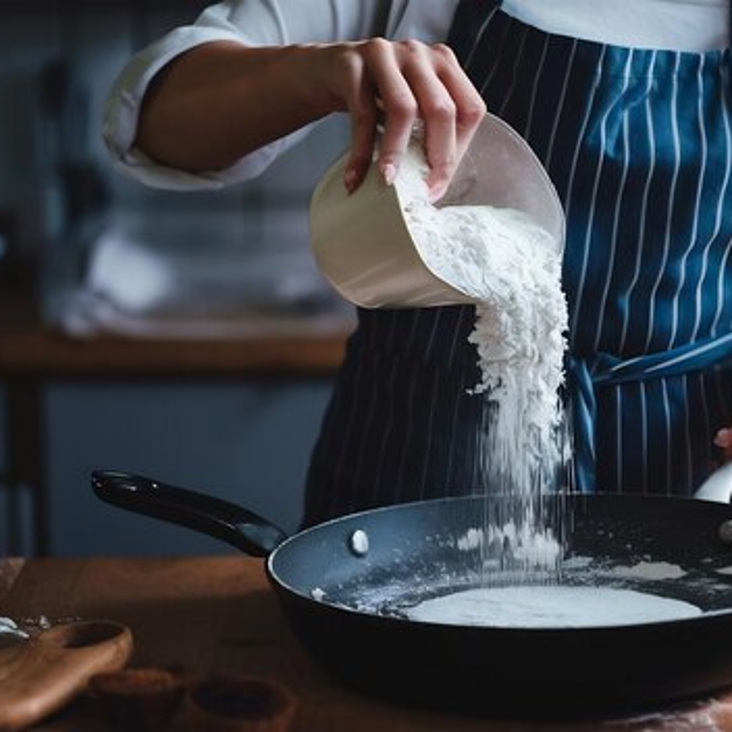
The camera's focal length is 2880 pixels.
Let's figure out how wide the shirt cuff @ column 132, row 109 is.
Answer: around 0.11 meters
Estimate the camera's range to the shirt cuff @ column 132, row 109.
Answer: around 1.80 meters
